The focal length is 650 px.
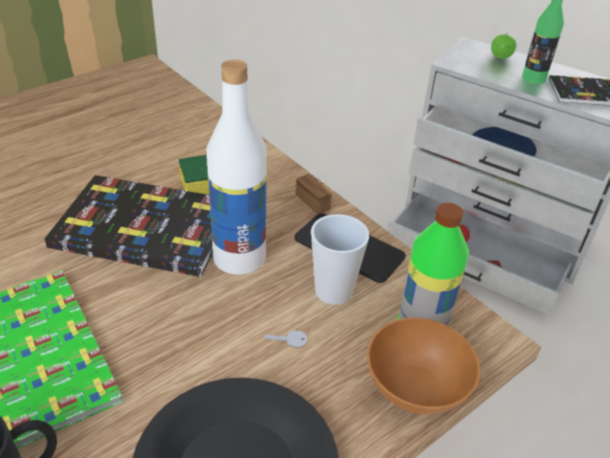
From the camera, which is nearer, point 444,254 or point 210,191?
point 444,254

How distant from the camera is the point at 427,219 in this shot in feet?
8.073

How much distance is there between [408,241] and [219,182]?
1535mm

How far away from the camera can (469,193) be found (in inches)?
85.43

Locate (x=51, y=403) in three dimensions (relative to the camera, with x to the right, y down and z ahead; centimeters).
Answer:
(-28.5, 19.6, 73.7)

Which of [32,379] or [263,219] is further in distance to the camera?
[263,219]

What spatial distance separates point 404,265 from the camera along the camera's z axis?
0.952 metres

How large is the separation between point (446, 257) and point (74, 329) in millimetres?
465

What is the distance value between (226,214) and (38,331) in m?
0.274

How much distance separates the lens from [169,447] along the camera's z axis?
706mm

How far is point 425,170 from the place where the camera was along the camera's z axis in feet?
7.275

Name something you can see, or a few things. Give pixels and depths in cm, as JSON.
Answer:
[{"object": "bowl", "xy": [422, 365], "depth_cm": 81.0}, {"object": "cup", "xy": [335, 263], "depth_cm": 82.6}, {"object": "bottle", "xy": [237, 178], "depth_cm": 81.4}]

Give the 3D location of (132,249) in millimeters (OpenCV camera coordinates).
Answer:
(-243, 29, 926)

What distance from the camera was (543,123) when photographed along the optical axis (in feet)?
6.529

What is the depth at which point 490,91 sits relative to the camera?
2028mm

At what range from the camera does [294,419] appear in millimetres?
735

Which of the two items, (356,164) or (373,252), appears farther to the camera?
(356,164)

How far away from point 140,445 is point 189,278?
27.2cm
